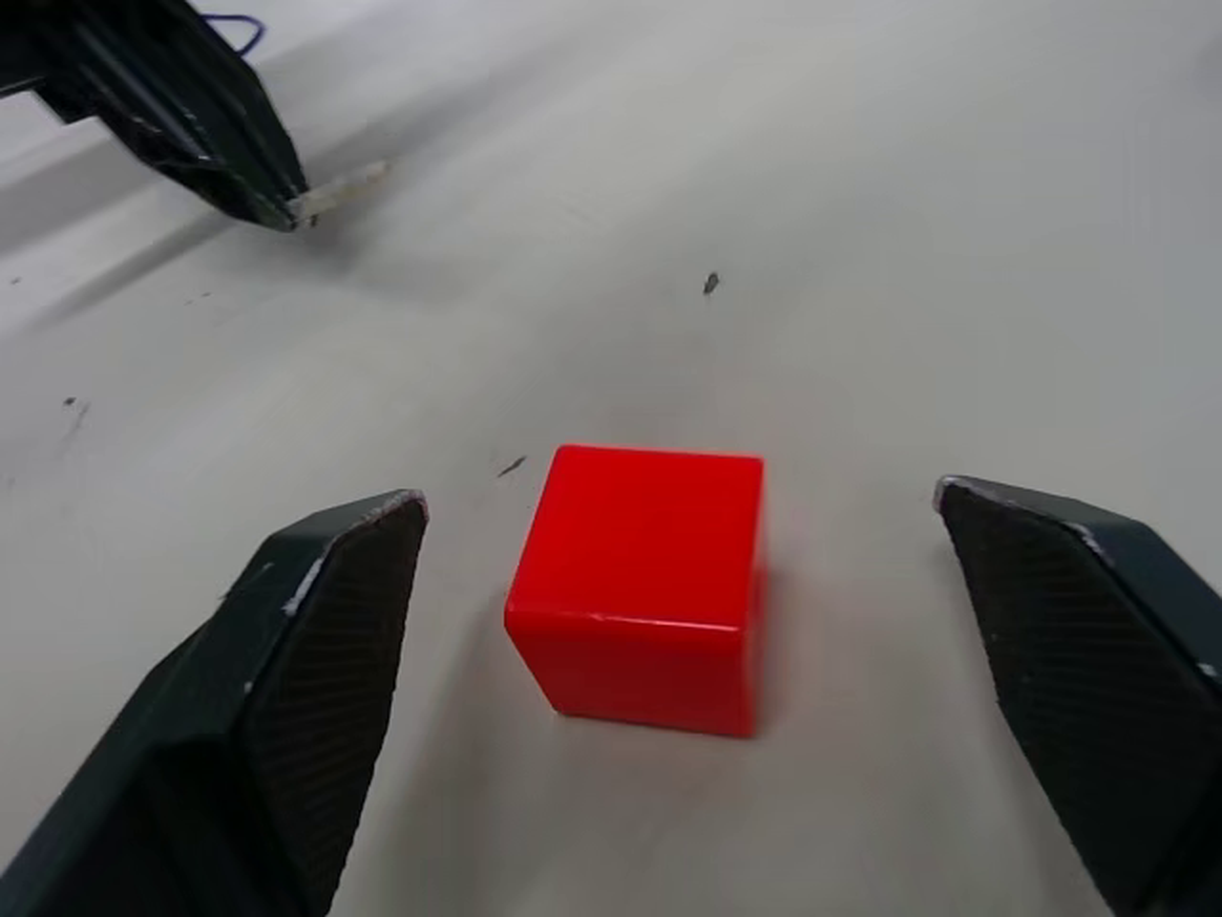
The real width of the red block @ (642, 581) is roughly 3.0 cm.
